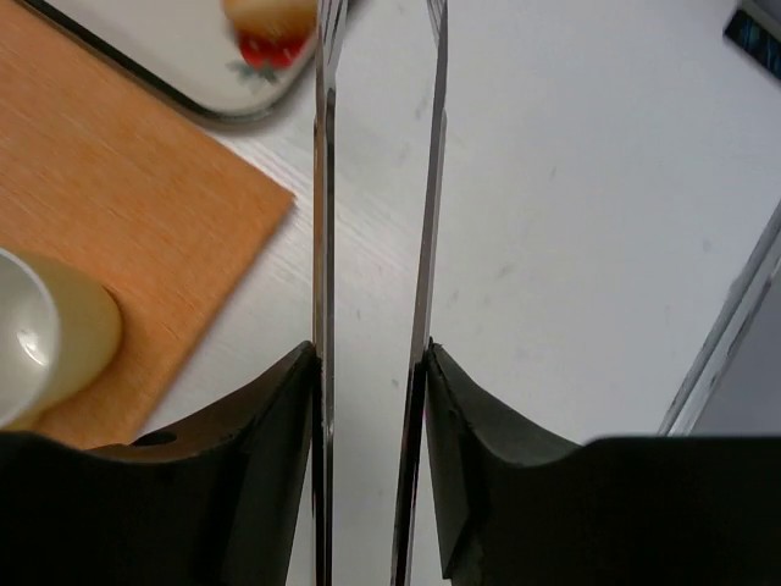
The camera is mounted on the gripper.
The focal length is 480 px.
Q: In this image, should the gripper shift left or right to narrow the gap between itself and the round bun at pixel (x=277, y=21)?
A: Left
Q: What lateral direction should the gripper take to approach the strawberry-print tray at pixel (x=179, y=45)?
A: Left
